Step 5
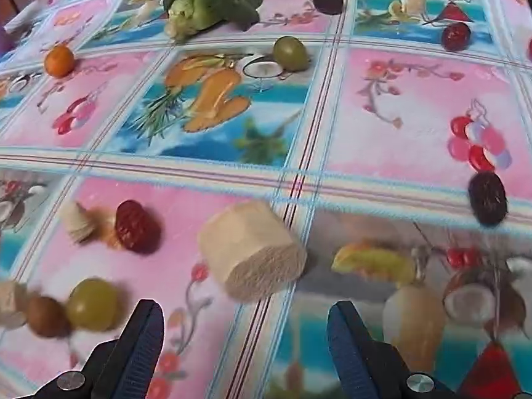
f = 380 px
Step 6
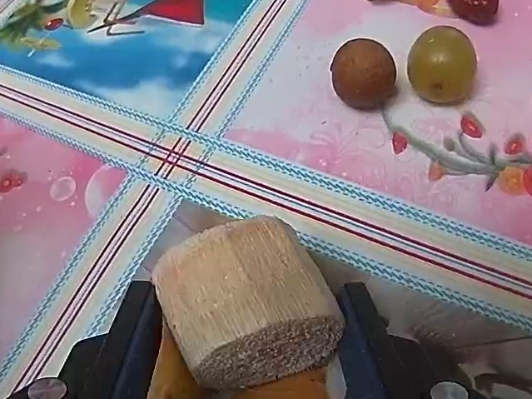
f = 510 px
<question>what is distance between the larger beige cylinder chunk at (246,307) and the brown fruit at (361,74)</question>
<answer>83mm</answer>
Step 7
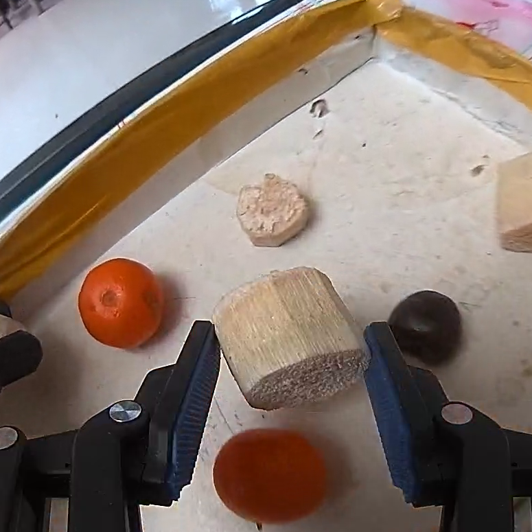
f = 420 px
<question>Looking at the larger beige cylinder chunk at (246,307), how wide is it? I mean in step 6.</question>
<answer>35mm</answer>
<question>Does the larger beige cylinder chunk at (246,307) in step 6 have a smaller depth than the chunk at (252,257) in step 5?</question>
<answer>Yep</answer>
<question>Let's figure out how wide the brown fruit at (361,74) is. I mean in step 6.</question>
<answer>20mm</answer>
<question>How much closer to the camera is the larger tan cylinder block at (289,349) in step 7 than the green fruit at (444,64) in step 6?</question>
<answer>46mm</answer>
